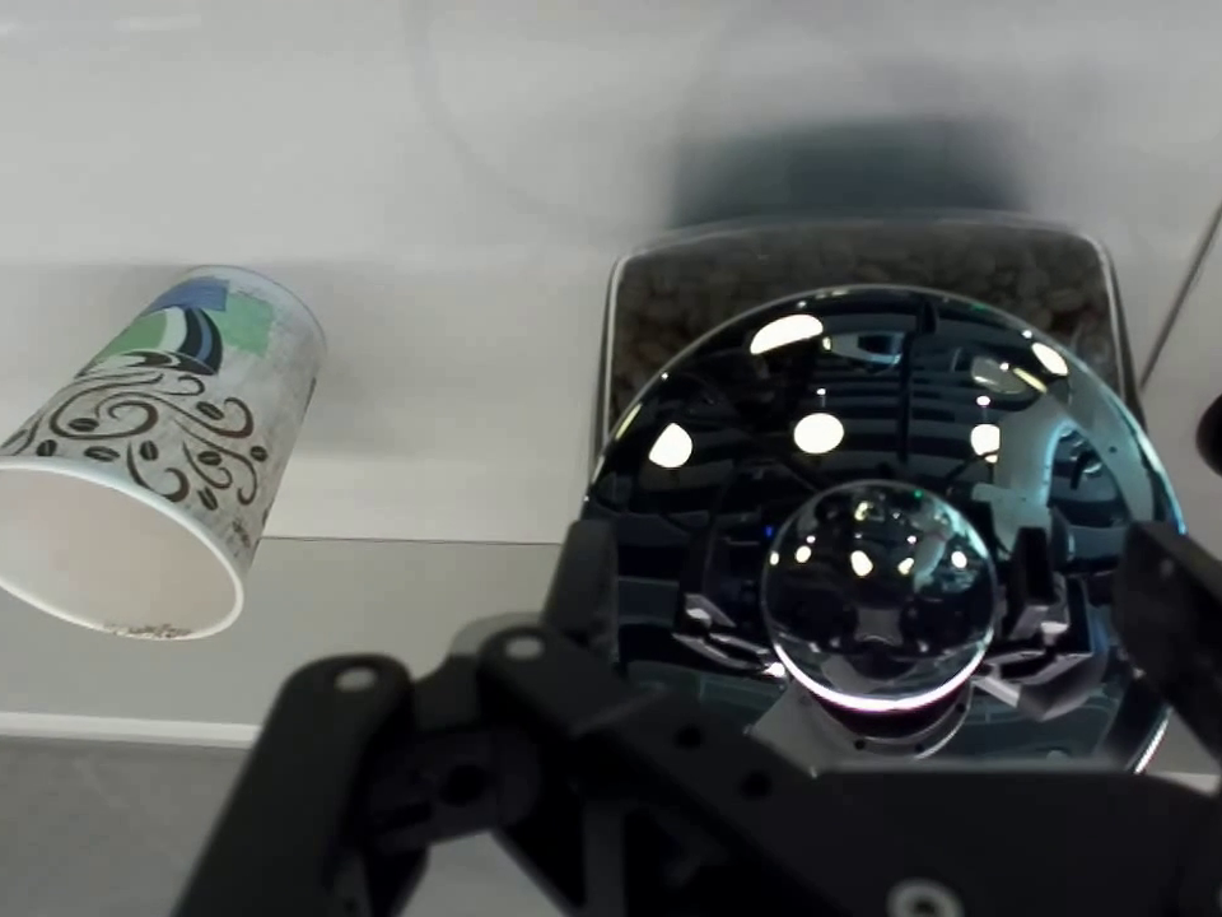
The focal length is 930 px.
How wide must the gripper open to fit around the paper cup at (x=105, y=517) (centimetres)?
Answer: Looks like 8.0 centimetres.
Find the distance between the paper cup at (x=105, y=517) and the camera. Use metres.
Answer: I'd say 0.311 metres.
